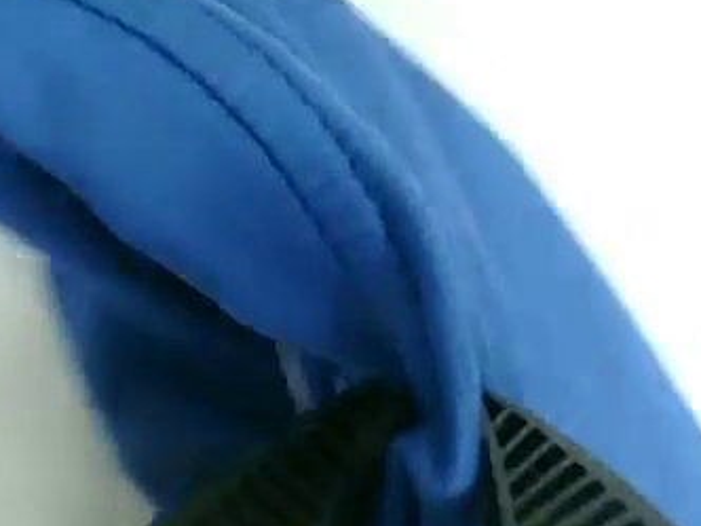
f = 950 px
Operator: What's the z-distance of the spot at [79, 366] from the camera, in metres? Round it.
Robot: About 0.19 metres.
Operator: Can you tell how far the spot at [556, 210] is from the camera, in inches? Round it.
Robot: It's roughly 8 inches from the lens.
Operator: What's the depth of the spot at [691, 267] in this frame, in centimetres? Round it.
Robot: About 19 centimetres.
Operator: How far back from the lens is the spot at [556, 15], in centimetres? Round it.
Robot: It's 19 centimetres away.
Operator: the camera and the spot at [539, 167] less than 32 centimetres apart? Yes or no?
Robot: yes
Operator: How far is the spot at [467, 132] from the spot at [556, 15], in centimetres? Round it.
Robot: 3 centimetres
